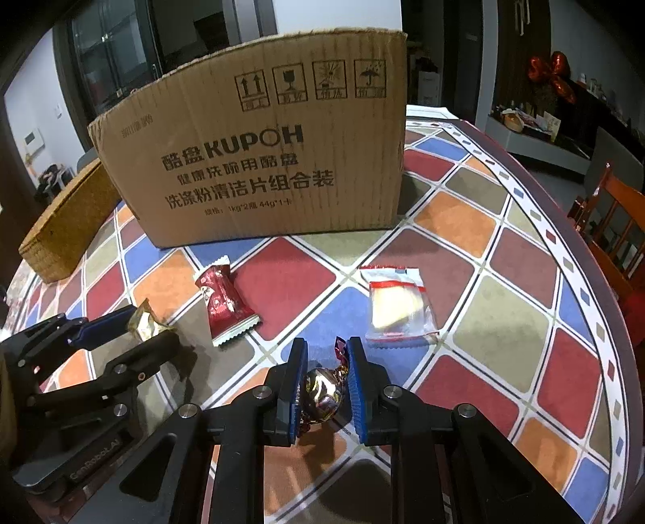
In camera coordinates, the surface at (452, 261) has a depth of 171 mm.
Along the camera's viewing axis, the surface at (252, 392) is 74 mm out.
The camera depth at the surface at (121, 290) is 188 mm.
Looking through the camera, the surface at (399, 263) is about 176 mm away.
